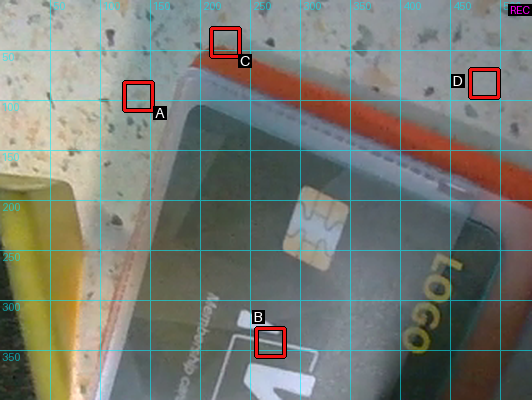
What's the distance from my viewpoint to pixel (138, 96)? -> 12.6 centimetres
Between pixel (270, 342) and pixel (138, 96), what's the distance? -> 5.4 centimetres
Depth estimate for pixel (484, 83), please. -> 8.8 centimetres
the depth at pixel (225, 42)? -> 11.4 centimetres
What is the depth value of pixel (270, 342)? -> 10.3 centimetres
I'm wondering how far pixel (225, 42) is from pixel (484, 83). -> 4.7 centimetres
